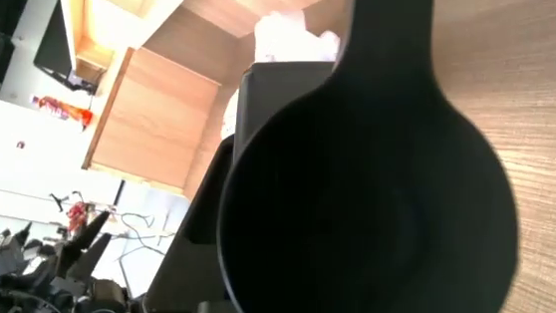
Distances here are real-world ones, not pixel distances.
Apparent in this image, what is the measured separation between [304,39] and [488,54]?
0.205 m

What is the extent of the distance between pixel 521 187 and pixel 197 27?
78.6 cm

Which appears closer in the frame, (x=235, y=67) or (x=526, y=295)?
(x=526, y=295)

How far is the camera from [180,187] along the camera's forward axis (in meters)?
0.910

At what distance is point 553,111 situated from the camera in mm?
269

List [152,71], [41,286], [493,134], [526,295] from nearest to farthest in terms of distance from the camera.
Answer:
[526,295]
[493,134]
[41,286]
[152,71]

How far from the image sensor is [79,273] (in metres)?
0.440

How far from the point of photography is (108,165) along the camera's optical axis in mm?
806

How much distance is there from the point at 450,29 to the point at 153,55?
68.0cm

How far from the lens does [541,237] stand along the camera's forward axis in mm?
248

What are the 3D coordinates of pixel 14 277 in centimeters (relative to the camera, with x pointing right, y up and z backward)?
(-38.0, -17.5, -45.0)

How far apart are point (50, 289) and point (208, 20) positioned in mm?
698

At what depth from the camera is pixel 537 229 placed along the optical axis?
251 mm

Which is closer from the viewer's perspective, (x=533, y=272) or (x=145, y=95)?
(x=533, y=272)

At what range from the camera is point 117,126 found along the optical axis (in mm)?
800

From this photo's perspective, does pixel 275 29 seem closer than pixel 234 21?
Yes

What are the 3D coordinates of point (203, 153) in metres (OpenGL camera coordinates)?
(-0.202, 0.010, -0.870)

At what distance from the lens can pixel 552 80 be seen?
277mm

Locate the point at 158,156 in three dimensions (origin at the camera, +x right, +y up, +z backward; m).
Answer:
(-0.324, -0.001, -0.868)

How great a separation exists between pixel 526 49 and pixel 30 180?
4.911 m

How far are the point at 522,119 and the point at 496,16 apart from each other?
119mm

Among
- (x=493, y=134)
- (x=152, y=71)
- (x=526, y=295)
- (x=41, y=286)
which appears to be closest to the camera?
(x=526, y=295)

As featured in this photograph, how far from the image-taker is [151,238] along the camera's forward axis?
9.284 feet
